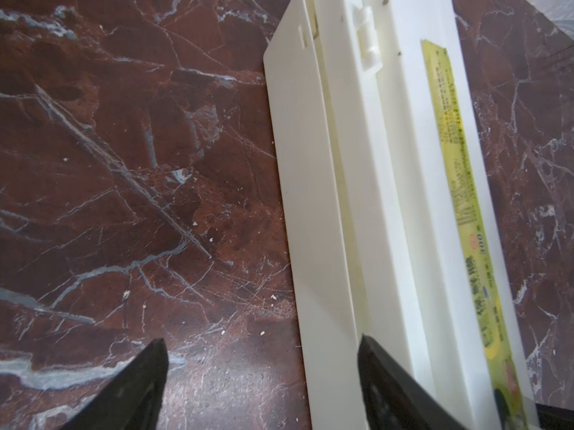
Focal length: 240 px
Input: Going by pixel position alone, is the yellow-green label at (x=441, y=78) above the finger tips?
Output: Yes.
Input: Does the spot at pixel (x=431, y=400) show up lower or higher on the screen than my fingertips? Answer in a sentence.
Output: The spot at pixel (x=431, y=400) is lower in the image.
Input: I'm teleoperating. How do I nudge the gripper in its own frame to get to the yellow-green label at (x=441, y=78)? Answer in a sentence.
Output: Seen from the gripper's frame, the fingertips reach the yellow-green label at (x=441, y=78) by moving 10.0 centimetres right, 9.0 centimetres up and 8.9 centimetres forward.
